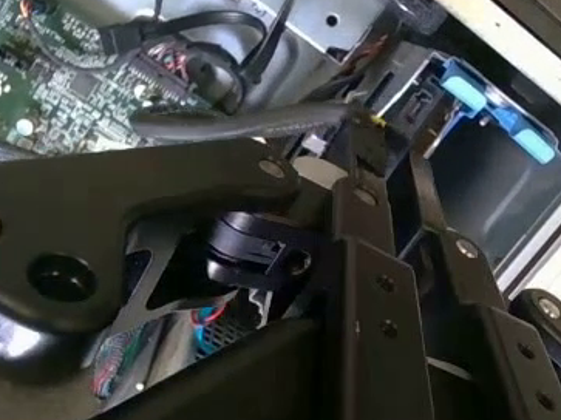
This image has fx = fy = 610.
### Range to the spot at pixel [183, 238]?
About 103 mm.

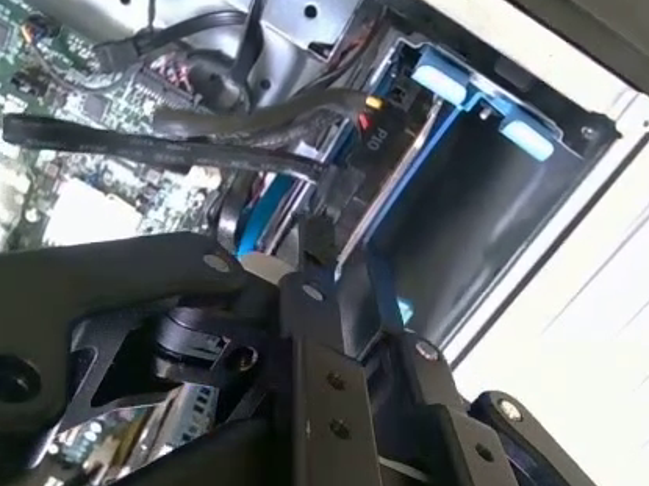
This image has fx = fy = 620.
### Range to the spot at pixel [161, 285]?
About 96 mm.

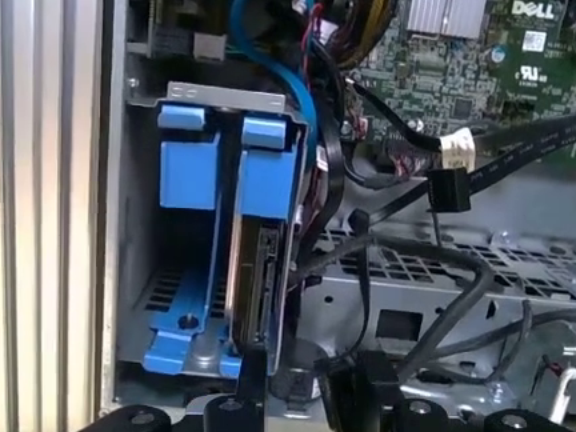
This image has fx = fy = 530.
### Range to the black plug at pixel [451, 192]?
About 164 mm.

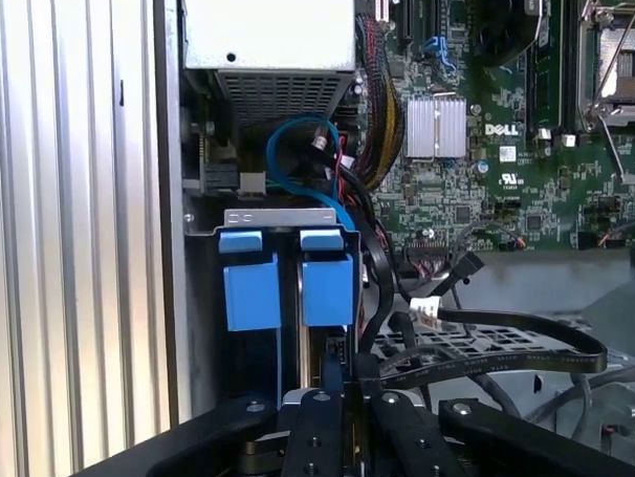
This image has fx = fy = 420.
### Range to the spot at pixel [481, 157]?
About 310 mm.

